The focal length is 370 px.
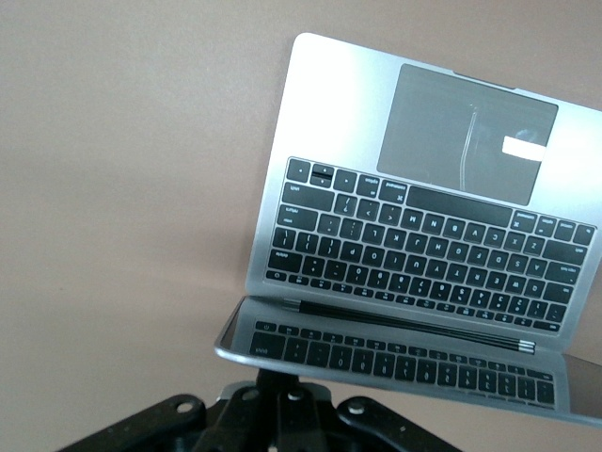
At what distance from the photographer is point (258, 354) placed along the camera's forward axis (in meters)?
0.241

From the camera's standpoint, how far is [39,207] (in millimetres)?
284

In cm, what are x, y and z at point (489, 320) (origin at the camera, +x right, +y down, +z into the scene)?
(16.6, 8.1, 32.4)

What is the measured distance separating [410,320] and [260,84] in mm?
233

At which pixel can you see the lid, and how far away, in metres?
(395,363), 0.274 metres

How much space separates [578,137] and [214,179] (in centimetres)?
29.9

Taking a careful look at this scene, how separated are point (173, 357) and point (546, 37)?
404 mm

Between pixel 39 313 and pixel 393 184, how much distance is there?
31.0 cm

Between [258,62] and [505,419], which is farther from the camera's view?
[505,419]

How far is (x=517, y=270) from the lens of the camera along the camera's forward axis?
1.035 feet

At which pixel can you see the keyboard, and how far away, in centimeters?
(422, 249), 30.5 centimeters

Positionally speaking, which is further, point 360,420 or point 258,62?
point 258,62

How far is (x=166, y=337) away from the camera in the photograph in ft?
1.018

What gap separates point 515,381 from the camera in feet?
0.939

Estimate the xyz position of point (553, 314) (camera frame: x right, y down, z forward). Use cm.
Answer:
(22.6, 7.7, 32.6)

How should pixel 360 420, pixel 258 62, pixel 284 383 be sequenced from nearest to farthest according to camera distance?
pixel 360 420 → pixel 284 383 → pixel 258 62

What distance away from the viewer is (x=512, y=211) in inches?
12.01

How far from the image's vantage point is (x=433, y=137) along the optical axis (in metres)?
0.289

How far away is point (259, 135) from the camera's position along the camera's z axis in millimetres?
286
